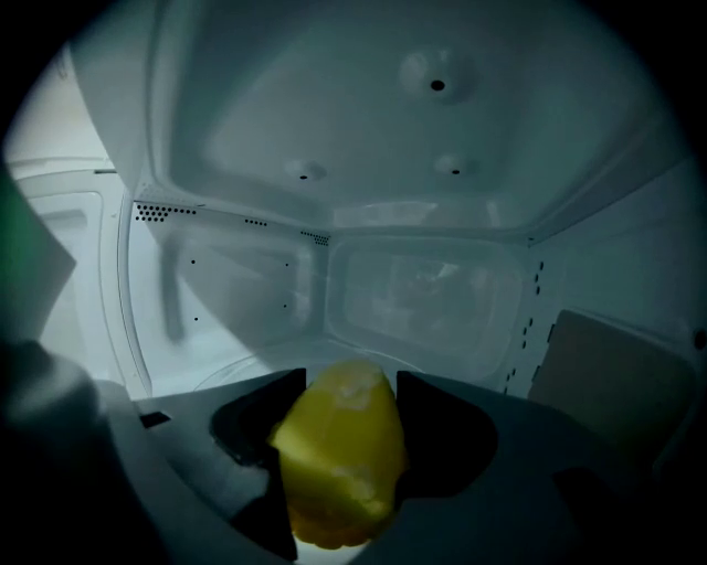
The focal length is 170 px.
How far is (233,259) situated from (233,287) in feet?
0.106

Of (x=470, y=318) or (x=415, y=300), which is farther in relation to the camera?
(x=415, y=300)

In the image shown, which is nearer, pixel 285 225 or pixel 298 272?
pixel 285 225

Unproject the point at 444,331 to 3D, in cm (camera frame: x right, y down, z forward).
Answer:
(11.5, 5.8, 19.3)

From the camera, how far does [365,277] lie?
10.19 inches

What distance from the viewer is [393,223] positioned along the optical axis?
0.186 metres

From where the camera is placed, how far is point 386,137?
0.076 meters

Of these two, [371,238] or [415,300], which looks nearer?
[415,300]

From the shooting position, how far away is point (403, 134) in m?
0.071

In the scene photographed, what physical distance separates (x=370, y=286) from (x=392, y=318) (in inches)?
2.30

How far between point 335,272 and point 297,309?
8.9 centimetres

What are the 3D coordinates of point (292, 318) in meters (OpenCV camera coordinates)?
(-0.095, 0.050, 0.245)

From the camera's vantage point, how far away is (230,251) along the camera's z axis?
0.164 meters

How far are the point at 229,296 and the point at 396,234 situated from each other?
0.223m

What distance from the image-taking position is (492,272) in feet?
0.529

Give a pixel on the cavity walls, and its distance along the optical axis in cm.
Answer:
[420, 292], 21.3 cm

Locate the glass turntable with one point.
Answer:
(239, 375)

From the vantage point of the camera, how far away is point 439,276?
0.198 meters

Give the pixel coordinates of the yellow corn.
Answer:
(338, 452)

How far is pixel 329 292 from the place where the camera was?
0.291 metres
